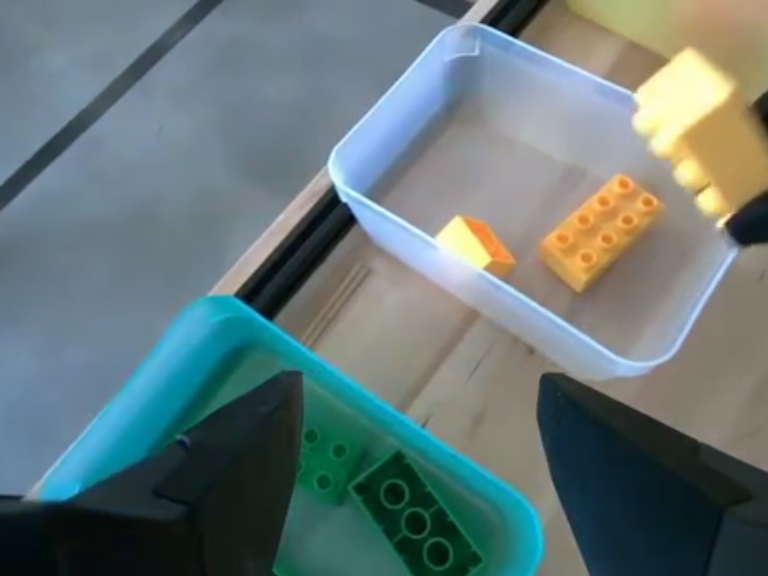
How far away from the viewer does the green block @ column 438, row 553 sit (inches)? 9.7 in
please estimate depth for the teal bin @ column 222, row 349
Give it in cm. 29.4 cm
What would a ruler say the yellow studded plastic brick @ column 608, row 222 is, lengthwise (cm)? 6.6 cm
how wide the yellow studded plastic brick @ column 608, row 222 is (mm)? 33 mm
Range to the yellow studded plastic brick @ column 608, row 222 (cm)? 29.3 cm
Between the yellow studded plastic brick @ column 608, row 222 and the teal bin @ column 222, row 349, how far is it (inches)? 8.7 in
